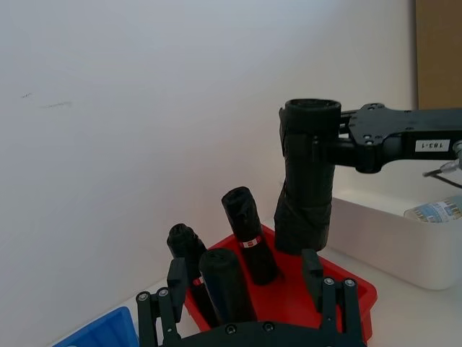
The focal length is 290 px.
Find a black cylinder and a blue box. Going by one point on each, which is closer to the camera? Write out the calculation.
Black cylinder: pixel (220, 269), depth ≈ 27.4 cm
Blue box: pixel (112, 330), depth ≈ 39.1 cm
Comparison: 27.4 < 39.1
Closer: black cylinder
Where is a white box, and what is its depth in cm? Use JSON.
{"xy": [419, 252], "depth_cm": 34.0}
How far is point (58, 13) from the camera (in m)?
0.396
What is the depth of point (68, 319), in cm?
47.4
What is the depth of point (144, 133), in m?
0.480
